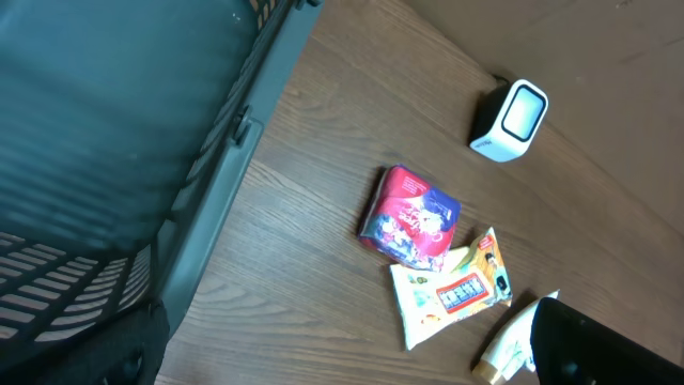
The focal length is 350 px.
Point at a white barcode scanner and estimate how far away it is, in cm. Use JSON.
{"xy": [514, 107], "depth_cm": 57.5}
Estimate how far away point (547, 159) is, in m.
0.72
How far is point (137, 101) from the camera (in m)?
0.39
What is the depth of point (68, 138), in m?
0.36
